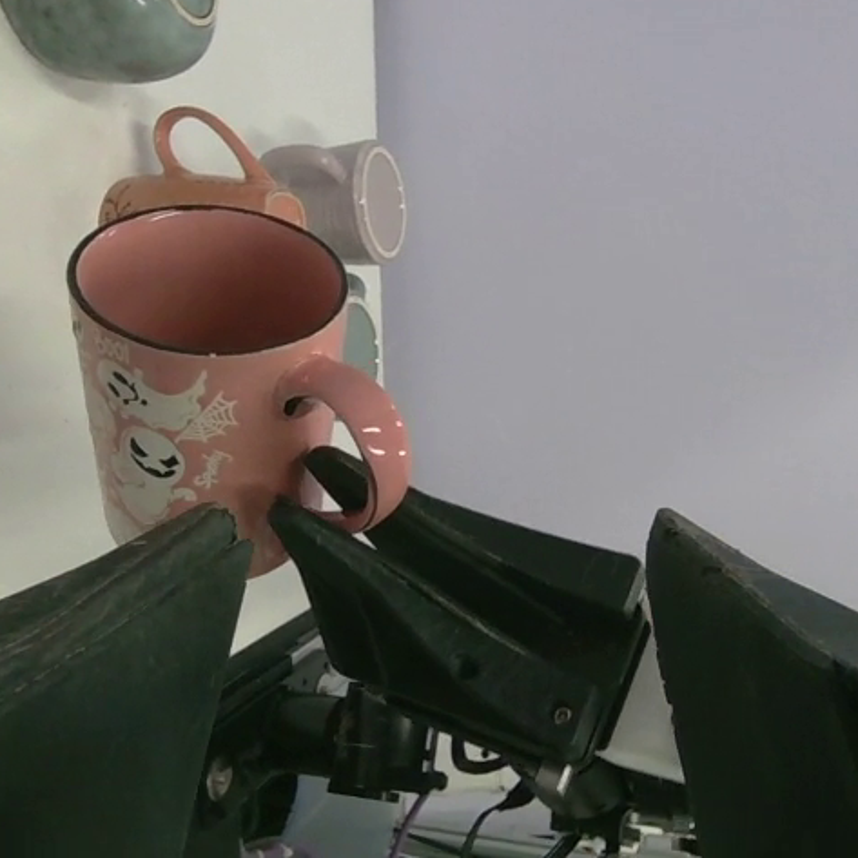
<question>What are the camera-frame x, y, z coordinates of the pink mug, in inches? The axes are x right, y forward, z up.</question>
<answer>-3.6, 10.9, 2.0</answer>
